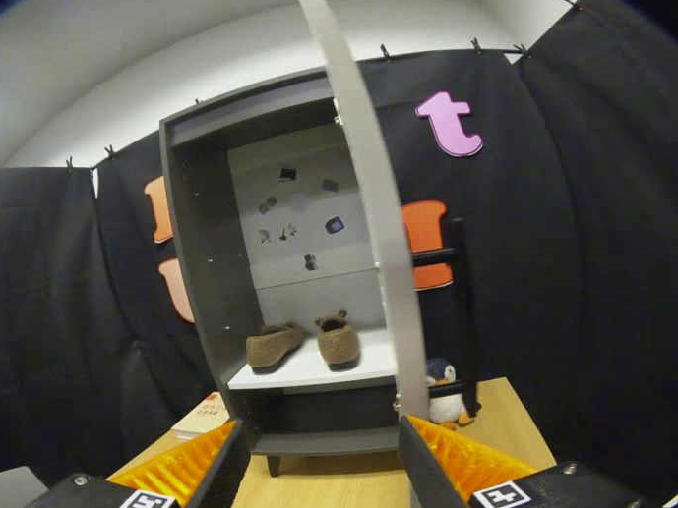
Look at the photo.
* **camera depth of the spot at pixel (150, 191):** 1040 millimetres
* **the spot at pixel (541, 158) z distance from camera:** 784 millimetres
* **more remote of the spot at pixel (308, 445) and the spot at pixel (141, 221):** the spot at pixel (141, 221)
* **line length the spot at pixel (308, 445) to the spot at pixel (150, 191):** 1093 millimetres
* **front-most of the spot at pixel (290, 199), the spot at pixel (132, 391):** the spot at pixel (290, 199)
